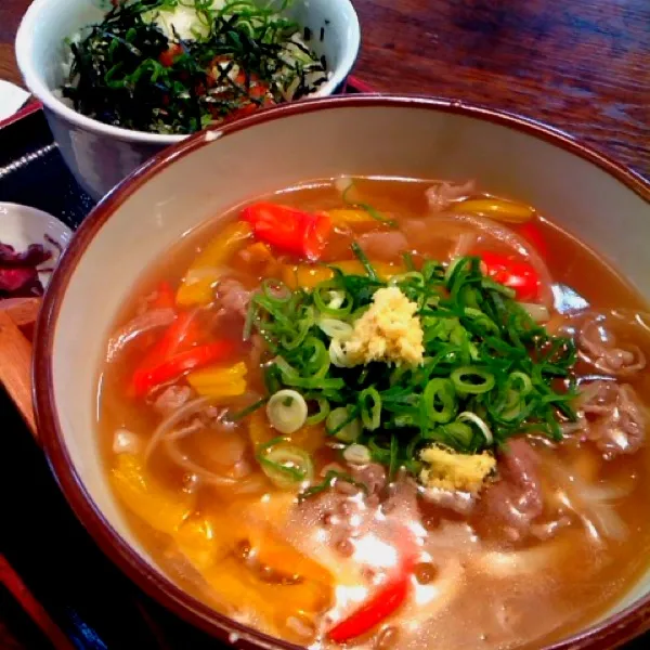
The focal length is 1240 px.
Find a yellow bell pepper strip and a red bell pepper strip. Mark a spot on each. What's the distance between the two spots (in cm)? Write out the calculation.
Yellow bell pepper strip: pixel (268, 595), depth ≈ 36.1 cm
Red bell pepper strip: pixel (380, 596), depth ≈ 36.3 cm
Offset across the image ≈ 3.3 cm
Depth offset = 36.3 − 36.1 = 0.2 cm
Total distance = √(offset across the image² + depth offset²) = √(3.3² + 0.2²) = 3.3 cm
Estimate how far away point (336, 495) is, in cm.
37.9
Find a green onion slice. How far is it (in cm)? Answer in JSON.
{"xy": [285, 464], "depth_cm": 38.3}
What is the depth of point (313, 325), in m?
0.391
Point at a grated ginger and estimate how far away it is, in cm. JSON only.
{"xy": [387, 332], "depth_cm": 37.1}
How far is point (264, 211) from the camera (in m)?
0.444
